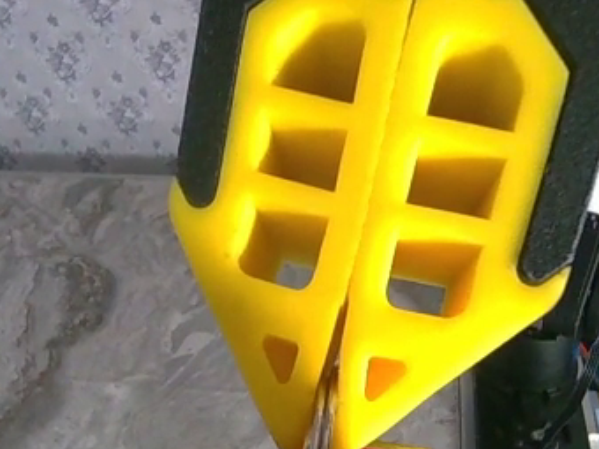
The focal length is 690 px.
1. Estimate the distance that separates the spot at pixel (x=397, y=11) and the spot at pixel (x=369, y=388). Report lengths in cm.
5 centimeters
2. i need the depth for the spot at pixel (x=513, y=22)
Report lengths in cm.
8 centimeters
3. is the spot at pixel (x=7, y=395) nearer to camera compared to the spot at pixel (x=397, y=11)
no
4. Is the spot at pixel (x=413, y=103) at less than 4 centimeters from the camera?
no
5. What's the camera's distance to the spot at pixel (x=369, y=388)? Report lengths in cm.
9 centimeters
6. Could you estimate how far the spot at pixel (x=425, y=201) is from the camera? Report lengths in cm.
9 centimeters
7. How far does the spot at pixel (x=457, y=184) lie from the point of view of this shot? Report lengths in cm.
9 centimeters
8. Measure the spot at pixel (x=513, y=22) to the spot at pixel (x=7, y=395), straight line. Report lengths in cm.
51 centimeters
